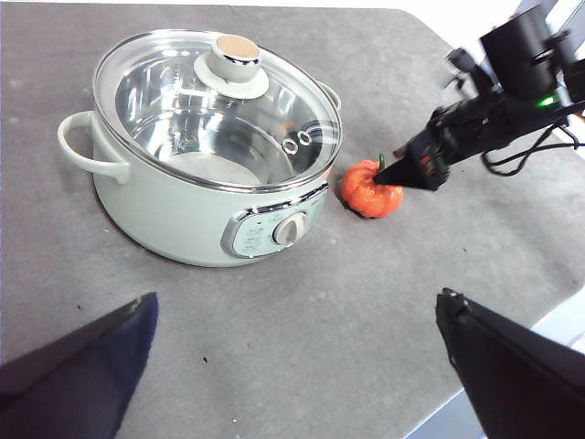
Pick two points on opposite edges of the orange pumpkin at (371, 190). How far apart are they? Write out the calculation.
Real span ≈ 8.1 cm
Edge pixels: (355, 163), (386, 215)
Span in pixels = √((386 - 355)² + (215 - 163)²) = 61 px
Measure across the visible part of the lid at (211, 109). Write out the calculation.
Real span ≈ 24.0 cm
Edge pixels: (94, 89), (340, 131)
Span in pixels = √((340 - 94)² + (131 - 89)²) = 250 px
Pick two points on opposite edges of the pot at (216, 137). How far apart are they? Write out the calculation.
Real span ≈ 24.0 cm
Edge pixels: (93, 78), (316, 216)
Span in pixels = √((316 - 93)² + (216 - 78)²) = 262 px
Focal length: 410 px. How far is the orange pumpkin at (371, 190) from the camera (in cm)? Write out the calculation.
Distance = focal length × real span / span in pixels = 410 × 8.1 / 61 = 54.4 cm
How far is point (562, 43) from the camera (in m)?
0.371
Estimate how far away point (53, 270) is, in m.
0.395
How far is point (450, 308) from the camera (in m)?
0.122
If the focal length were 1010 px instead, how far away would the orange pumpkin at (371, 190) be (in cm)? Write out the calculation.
Distance = focal length × real span / span in pixels = 1010 × 8.1 / 61 = 134.1 cm
